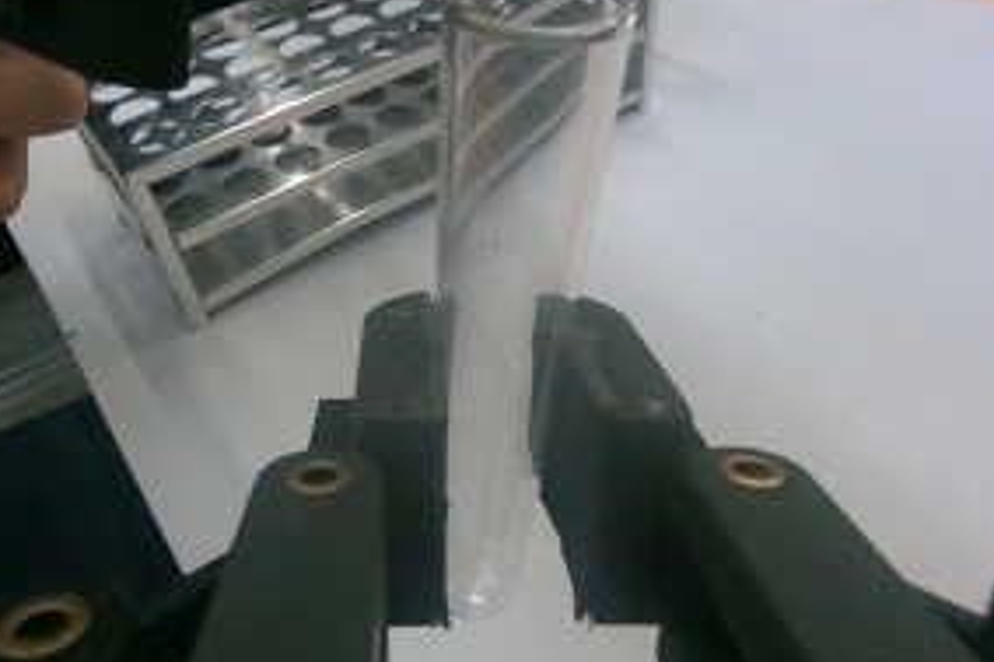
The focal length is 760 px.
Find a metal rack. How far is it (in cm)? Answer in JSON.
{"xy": [236, 208], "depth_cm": 28.3}
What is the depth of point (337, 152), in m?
0.299
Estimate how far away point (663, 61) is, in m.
0.405
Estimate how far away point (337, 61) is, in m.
0.287
